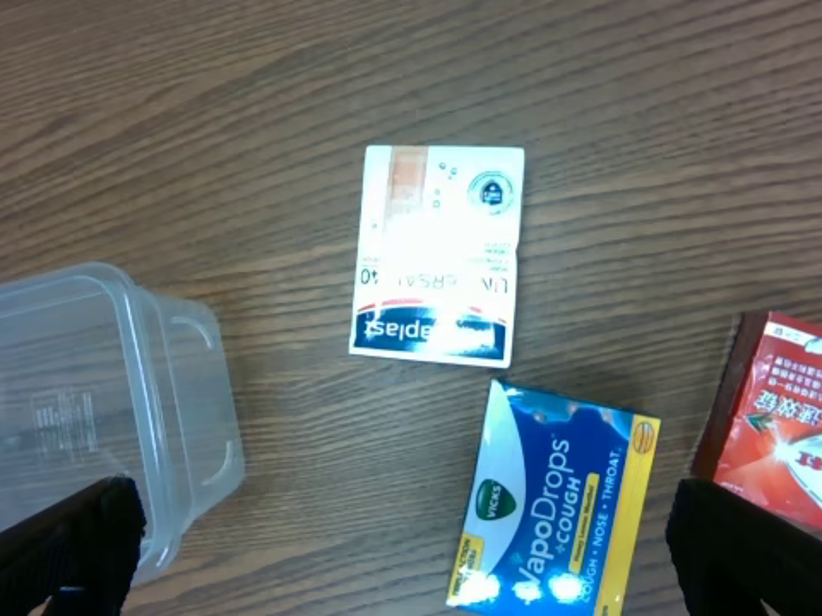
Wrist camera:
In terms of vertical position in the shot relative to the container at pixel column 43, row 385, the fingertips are further down.
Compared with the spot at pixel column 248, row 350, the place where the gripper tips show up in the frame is lower.
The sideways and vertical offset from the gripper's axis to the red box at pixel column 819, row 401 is 19.0 centimeters right and 7.1 centimeters down.
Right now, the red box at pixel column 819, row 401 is 24.5 centimeters from the gripper tips.
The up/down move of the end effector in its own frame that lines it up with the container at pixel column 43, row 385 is 11.7 centimeters down.
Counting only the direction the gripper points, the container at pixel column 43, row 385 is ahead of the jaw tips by 21.9 centimeters.
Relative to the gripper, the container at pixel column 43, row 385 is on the left.
